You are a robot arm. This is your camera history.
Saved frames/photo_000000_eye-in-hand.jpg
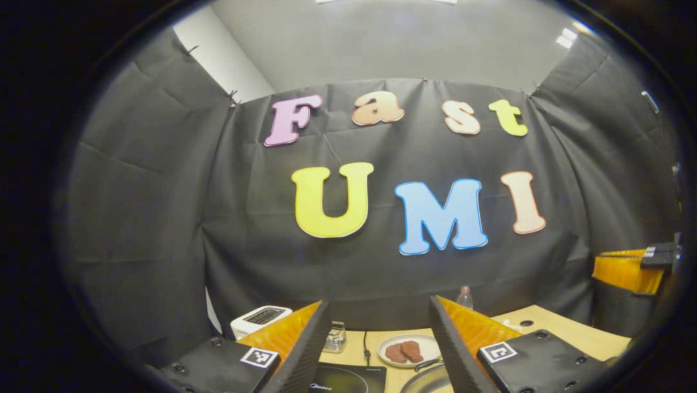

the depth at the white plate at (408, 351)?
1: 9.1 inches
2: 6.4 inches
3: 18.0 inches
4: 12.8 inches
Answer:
3: 18.0 inches
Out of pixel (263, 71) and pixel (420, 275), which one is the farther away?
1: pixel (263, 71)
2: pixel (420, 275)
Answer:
1: pixel (263, 71)
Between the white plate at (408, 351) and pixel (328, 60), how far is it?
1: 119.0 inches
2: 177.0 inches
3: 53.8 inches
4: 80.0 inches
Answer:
1: 119.0 inches
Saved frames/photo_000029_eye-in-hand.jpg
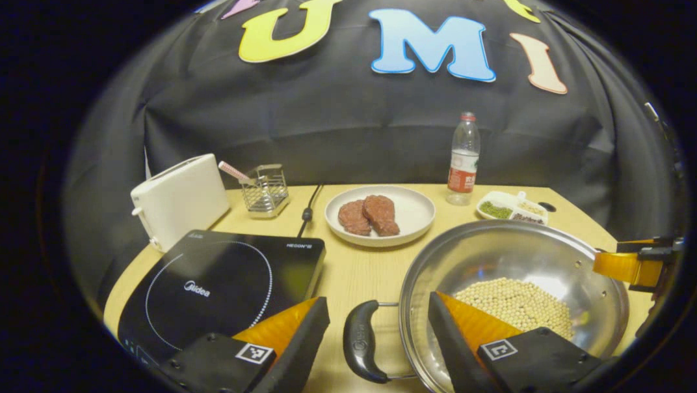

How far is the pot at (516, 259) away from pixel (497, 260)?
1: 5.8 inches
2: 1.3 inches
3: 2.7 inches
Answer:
2: 1.3 inches
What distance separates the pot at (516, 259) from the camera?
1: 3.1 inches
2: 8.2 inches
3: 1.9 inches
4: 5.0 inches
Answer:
2: 8.2 inches
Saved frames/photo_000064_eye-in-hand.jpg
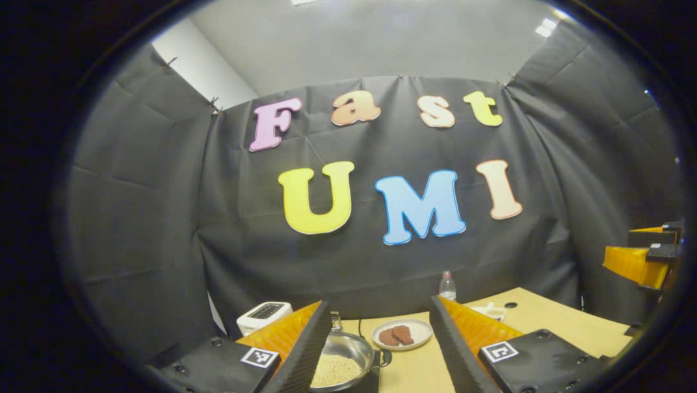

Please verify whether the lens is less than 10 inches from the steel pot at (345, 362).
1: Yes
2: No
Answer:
2: No
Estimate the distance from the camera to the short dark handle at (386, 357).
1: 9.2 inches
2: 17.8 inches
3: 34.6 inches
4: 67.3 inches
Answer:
2: 17.8 inches
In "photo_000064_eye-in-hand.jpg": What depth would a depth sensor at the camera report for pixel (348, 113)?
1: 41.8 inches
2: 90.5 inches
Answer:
1: 41.8 inches
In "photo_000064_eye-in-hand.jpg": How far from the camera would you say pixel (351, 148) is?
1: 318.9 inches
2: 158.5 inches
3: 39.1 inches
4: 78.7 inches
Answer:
3: 39.1 inches
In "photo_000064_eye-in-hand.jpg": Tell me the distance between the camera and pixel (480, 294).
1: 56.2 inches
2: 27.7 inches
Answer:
2: 27.7 inches
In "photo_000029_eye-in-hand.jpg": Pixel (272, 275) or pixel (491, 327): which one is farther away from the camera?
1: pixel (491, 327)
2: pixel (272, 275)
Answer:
2: pixel (272, 275)
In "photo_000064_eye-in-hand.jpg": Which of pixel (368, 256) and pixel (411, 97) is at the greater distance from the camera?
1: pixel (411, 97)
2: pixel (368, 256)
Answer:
1: pixel (411, 97)
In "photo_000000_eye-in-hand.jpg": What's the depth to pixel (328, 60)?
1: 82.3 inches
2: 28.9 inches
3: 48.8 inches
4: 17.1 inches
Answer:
1: 82.3 inches
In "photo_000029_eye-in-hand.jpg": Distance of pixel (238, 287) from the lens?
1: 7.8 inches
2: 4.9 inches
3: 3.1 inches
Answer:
1: 7.8 inches
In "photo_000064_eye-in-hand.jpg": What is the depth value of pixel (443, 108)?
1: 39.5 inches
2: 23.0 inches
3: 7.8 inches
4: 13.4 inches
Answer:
1: 39.5 inches
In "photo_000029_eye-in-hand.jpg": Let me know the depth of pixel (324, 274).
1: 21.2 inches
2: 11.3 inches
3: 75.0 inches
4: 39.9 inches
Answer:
2: 11.3 inches
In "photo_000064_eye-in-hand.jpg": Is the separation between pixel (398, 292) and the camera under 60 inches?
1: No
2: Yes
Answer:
2: Yes
